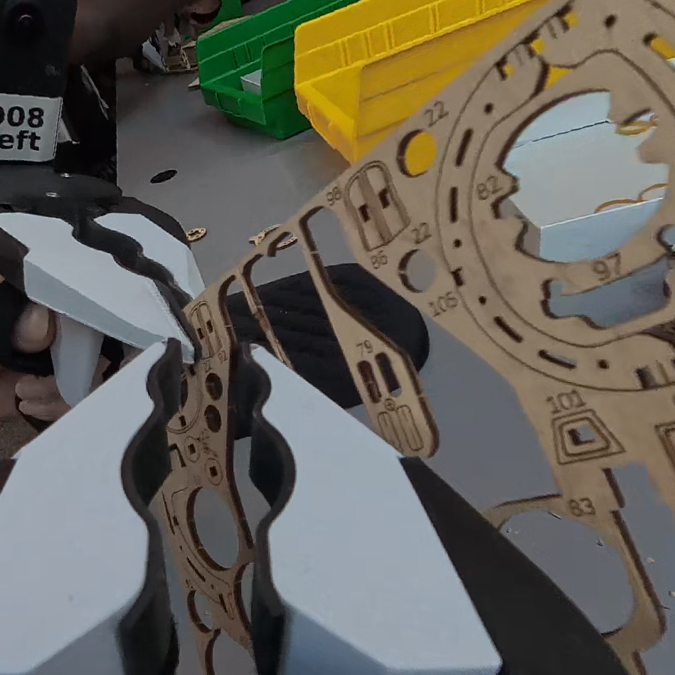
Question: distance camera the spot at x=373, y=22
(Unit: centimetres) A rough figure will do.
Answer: 63cm.

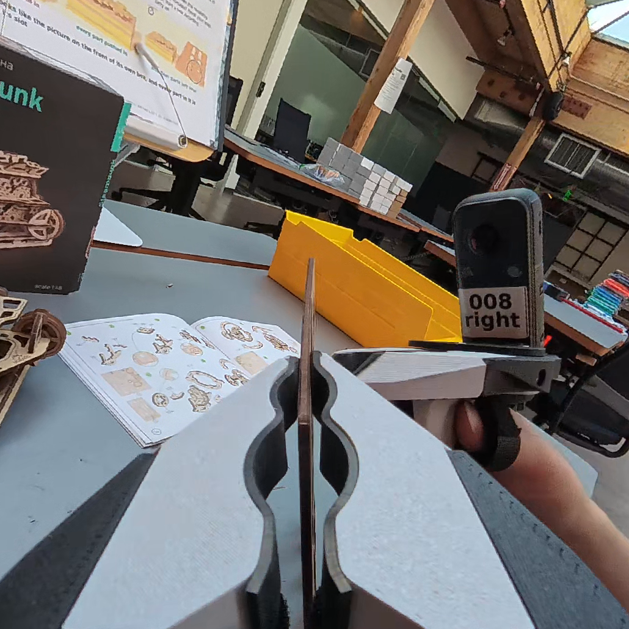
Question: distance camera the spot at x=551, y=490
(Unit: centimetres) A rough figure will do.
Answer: 26cm.

